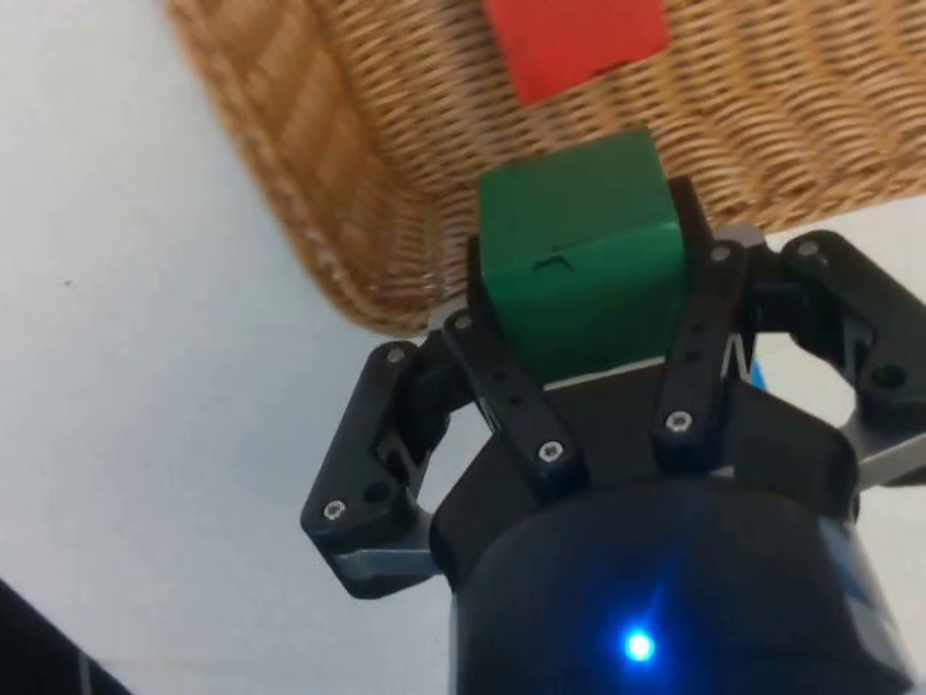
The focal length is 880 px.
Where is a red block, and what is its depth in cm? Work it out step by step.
Position in the image: (557, 44)
Edges: (504, 52), (656, 52)
Apparent size = 656 - 504 = 152 px
Actual size ~ 4.7 cm
Depth = focal length * actual size / apparent size = 880 * 4.7 / 152 = 27.2 cm
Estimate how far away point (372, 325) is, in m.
0.343
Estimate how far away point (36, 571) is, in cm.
55.7
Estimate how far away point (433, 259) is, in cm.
35.3
